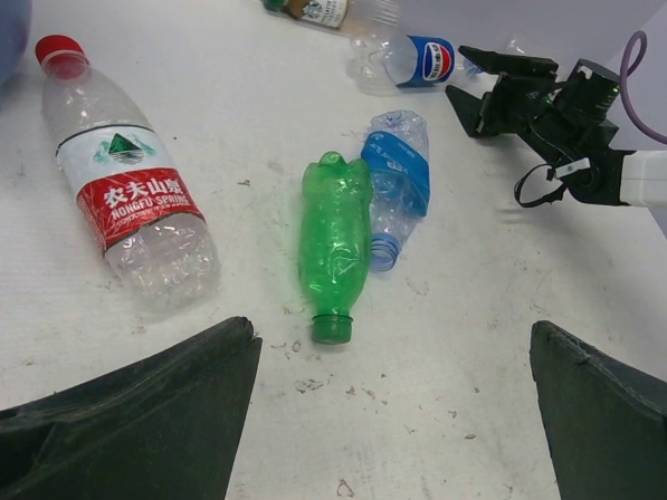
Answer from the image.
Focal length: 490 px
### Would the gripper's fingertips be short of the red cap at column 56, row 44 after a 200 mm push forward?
yes

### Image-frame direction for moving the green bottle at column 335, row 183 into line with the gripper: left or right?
right

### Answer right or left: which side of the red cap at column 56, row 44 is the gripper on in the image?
right

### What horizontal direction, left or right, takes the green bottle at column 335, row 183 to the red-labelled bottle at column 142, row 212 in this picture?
left

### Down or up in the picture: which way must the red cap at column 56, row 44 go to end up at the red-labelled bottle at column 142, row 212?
down

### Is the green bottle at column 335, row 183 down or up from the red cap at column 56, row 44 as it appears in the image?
down

